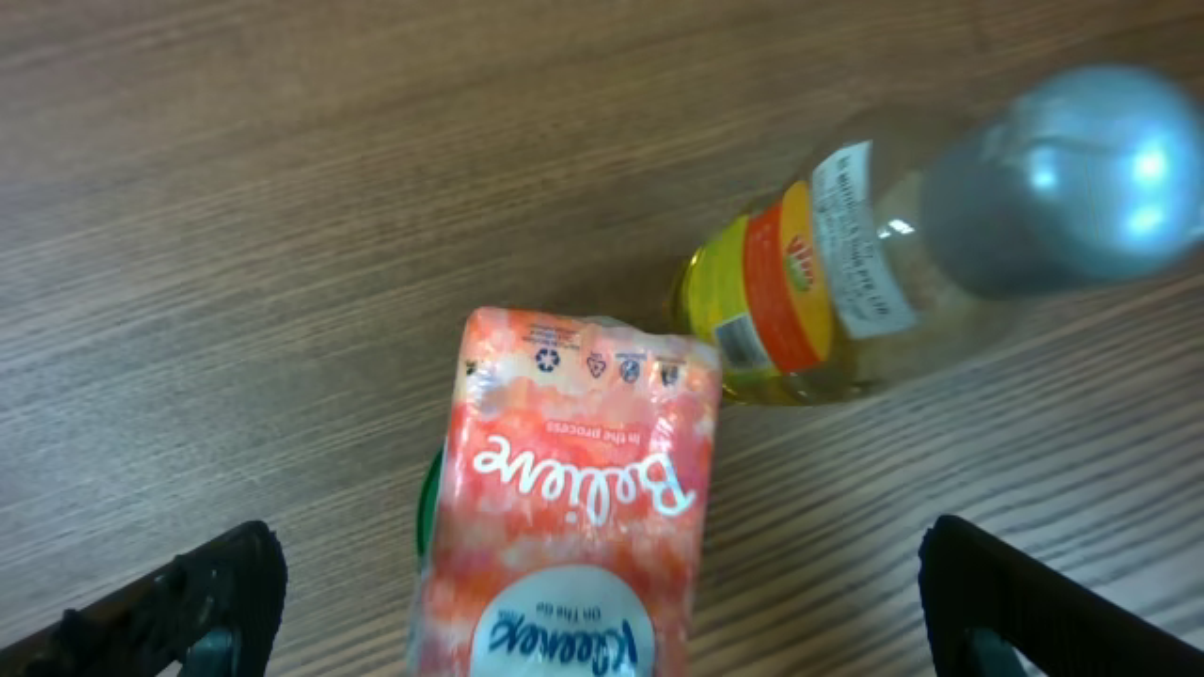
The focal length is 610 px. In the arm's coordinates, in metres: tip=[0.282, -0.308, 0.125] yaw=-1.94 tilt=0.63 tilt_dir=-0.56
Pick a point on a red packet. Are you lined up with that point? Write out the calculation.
Red packet: pixel (561, 561)
Spot straight below the gripper: (580, 531)
Offset right in the image: about -0.003 m
Offset up in the image: about -0.006 m
Image right, in the arm's axes = (cos(yaw), sin(yaw)) = (cos(-1.94), sin(-1.94)) = (-0.361, -0.933)
Image up, in the arm's axes = (-sin(yaw), cos(yaw)) = (0.933, -0.361)
Move = offset right * image right + offset up * image up = -0.003 * (-0.361, -0.933) + (-0.006) * (0.933, -0.361) = (-0.005, 0.005) m
New position = tip + move = (0.282, -0.308) + (-0.005, 0.005) = (0.277, -0.303) m
Distance to move = sqrt((-0.005)^2 + 0.005^2) = 0.007 m
Lined up (within 0.02 m)? 0.007 < 0.02, so yes
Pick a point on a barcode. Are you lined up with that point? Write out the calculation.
Barcode: pixel (738, 339)
Spot straight below the gripper: (580, 531)
Offset right in the image: about 0.048 m
Offset up in the image: about 0.046 m
Image right, in the arm's axes = (cos(yaw), sin(yaw)) = (cos(-1.94), sin(-1.94)) = (-0.361, -0.933)
Image up, in the arm's axes = (-sin(yaw), cos(yaw)) = (0.933, -0.361)
Move = offset right * image right + offset up * image up = 0.048 * (-0.361, -0.933) + 0.046 * (0.933, -0.361) = (0.026, -0.061) m
New position = tip + move = (0.282, -0.308) + (0.026, -0.061) = (0.308, -0.369) m
Distance to move = sqrt(0.026^2 + (-0.061)^2) = 0.066 m
Lined up (within 0.02 m)? 0.066 >= 0.02, so no
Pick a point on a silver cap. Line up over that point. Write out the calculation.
Silver cap: pixel (1063, 194)
Spot straight below the gripper: (580, 531)
Offset right in the image: about 0.058 m
Offset up in the image: about 0.052 m
Image right, in the arm's axes = (cos(yaw), sin(yaw)) = (cos(-1.94), sin(-1.94)) = (-0.361, -0.933)
Image up, in the arm's axes = (-sin(yaw), cos(yaw)) = (0.933, -0.361)
Move = offset right * image right + offset up * image up = 0.058 * (-0.361, -0.933) + 0.052 * (0.933, -0.361) = (0.028, -0.073) m
New position = tip + move = (0.282, -0.308) + (0.028, -0.073) = (0.310, -0.381) m
Distance to move = sqrt(0.028^2 + (-0.073)^2) = 0.078 m
Lined up already (within 0.02 m)? 0.078 >= 0.02, so no
